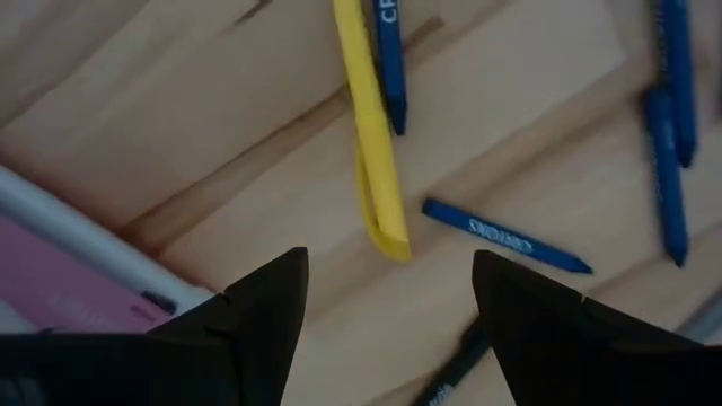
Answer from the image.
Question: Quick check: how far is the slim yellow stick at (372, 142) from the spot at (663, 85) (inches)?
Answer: ~4.5 inches

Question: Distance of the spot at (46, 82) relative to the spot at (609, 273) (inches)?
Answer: ~9.8 inches

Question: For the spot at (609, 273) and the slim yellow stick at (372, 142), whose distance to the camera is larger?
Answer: The spot at (609, 273)

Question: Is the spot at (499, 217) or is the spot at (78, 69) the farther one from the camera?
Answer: The spot at (499, 217)

